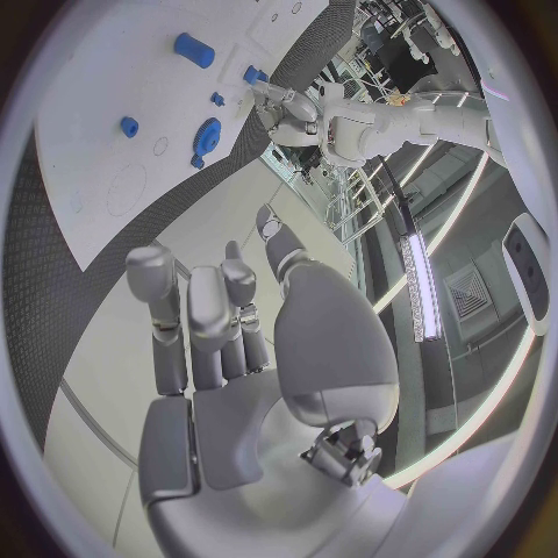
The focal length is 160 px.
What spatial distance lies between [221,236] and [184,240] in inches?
12.15

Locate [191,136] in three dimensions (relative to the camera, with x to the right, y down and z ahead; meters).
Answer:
(-0.133, -0.185, 0.193)

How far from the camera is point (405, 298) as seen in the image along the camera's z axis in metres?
1.853

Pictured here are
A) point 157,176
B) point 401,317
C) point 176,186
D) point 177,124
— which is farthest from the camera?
point 401,317

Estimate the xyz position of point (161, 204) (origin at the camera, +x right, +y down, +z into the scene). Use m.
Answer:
(-0.219, -0.118, 0.246)

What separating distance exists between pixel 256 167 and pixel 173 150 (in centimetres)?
127.2

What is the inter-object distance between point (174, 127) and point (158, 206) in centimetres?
14.0

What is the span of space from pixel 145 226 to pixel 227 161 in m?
0.293

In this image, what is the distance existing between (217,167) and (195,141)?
0.201 metres

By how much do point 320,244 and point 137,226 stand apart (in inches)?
63.26

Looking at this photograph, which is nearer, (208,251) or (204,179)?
(204,179)

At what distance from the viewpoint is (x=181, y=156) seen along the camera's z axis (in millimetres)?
207

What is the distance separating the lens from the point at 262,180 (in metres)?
1.322

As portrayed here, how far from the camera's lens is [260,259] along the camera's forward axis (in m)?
1.442

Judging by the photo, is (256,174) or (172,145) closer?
(172,145)

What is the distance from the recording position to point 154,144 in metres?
0.136

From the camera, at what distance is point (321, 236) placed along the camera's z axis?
1602 mm

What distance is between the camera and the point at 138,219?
203 mm

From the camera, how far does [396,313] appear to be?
1945 millimetres

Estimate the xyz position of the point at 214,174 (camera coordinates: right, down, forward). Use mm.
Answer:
(-176, -248, 408)

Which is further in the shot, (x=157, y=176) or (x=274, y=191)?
(x=274, y=191)

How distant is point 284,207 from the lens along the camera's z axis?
1438 millimetres

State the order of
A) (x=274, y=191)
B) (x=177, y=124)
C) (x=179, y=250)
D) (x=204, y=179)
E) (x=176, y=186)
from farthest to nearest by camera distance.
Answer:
(x=274, y=191), (x=179, y=250), (x=204, y=179), (x=176, y=186), (x=177, y=124)
